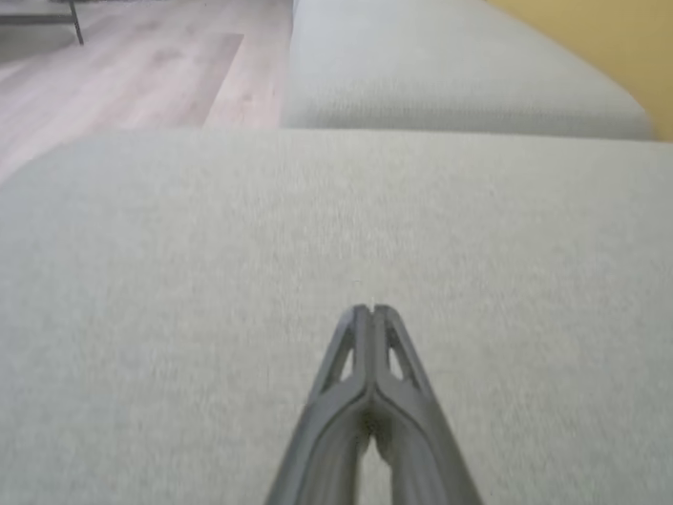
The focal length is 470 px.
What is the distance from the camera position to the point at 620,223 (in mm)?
317

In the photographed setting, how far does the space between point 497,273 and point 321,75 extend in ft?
1.713

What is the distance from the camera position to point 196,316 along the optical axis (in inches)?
9.70

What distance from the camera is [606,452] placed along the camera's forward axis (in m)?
0.190

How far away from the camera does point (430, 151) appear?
0.421m

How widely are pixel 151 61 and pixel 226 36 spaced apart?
19.25 inches

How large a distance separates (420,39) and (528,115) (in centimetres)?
26.9

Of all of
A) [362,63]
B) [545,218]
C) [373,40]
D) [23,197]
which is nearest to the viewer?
[545,218]

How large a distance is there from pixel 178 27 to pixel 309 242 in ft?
8.049

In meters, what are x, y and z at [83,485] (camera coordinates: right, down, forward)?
(-0.099, 0.091, 0.181)

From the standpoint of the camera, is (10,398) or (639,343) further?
(639,343)

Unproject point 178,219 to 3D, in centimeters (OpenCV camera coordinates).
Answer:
(-10.6, -2.2, 32.2)

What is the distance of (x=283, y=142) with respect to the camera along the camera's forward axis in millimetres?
432

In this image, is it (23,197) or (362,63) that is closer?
(23,197)

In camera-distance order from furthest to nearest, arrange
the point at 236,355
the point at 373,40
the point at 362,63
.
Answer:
the point at 373,40 > the point at 362,63 > the point at 236,355

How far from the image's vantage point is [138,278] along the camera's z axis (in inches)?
10.73

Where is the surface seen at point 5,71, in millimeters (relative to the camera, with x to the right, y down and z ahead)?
(-1166, -639, 1719)

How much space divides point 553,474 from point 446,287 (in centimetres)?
11.2

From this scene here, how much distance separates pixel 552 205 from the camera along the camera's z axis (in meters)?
0.335

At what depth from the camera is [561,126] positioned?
653 millimetres

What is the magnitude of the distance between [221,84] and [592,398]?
1.715m

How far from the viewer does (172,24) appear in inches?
94.09

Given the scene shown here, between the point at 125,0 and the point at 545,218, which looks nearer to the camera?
the point at 545,218
